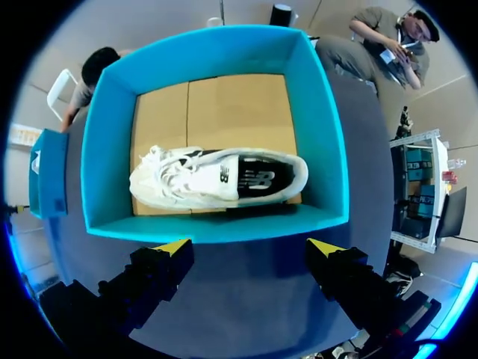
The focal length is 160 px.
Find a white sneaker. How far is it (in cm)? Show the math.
Pixel: (209, 180)
Edge pixels: (218, 208), (219, 150)
Apparent size = √((219 − 218)² + (208 − 150)²) = 58 px
Actual size ≈ 7.0 cm
Depth = focal length × actual size / apparent size = 160 × 7.0 / 58 = 19.3 cm
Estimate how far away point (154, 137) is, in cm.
27.3
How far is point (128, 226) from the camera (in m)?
0.173
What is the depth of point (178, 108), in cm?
27.6
